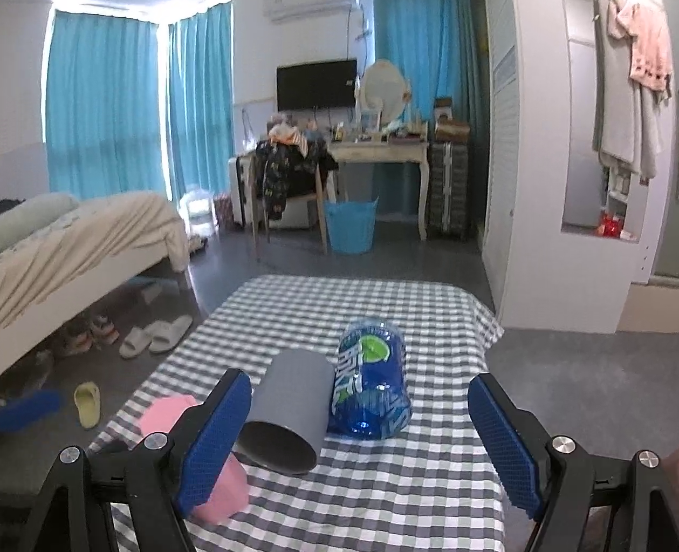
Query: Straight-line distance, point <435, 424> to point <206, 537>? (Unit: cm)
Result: approximately 22.6 cm
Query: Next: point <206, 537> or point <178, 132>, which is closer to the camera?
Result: point <206, 537>
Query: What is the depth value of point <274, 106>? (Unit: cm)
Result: approximately 270.8 cm
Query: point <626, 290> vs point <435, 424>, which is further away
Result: point <626, 290>
